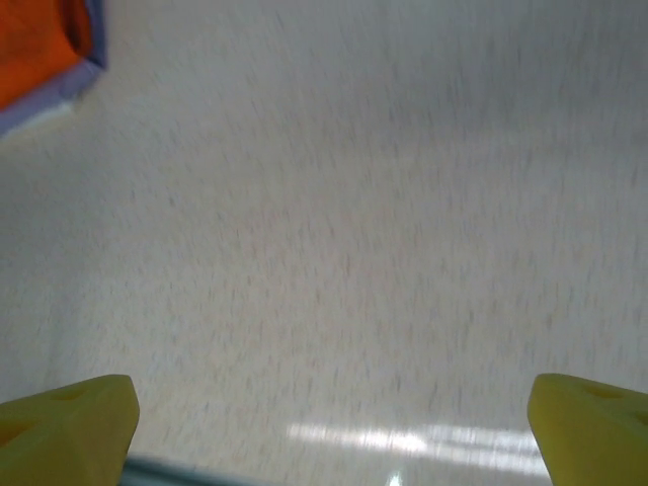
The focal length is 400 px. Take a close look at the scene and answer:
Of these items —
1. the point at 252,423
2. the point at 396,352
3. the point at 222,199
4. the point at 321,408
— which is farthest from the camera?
the point at 222,199

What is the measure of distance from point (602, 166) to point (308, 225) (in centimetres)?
22.5

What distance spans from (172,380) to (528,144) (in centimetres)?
40.1

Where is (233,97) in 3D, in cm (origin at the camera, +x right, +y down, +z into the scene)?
(-9.4, -15.3, 40.5)

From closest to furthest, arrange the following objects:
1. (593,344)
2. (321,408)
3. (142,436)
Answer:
1. (593,344)
2. (321,408)
3. (142,436)

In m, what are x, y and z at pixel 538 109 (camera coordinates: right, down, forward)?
(0.152, -0.098, 0.281)

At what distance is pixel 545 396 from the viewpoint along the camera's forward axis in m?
0.087

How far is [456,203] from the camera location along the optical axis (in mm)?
302

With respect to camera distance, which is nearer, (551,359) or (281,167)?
(551,359)

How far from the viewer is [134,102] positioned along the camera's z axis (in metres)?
0.473

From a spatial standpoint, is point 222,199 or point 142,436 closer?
point 222,199

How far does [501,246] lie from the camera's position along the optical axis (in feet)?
0.941

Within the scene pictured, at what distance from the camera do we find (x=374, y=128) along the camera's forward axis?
0.335m

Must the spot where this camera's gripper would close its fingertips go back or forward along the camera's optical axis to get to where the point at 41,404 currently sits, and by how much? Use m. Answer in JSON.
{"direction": "back", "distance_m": 0.018}

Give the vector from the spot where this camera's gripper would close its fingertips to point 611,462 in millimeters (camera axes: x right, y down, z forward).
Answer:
(48, 3, -25)

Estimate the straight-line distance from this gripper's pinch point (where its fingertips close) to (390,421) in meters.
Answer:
0.252

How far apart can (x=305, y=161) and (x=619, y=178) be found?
0.239 metres

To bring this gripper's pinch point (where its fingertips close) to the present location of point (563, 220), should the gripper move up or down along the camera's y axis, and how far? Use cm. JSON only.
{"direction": "up", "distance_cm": 5.3}

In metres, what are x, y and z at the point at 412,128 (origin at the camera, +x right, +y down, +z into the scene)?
(0.071, -0.096, 0.320)

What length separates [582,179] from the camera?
0.267 m

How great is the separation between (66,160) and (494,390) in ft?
1.882

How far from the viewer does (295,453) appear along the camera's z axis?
0.352 m

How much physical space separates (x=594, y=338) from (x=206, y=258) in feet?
1.116

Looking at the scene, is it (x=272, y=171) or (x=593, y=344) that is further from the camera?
(x=272, y=171)

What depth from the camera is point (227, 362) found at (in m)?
0.390

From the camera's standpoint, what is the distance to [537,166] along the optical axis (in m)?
0.279

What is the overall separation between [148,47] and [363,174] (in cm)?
32.8
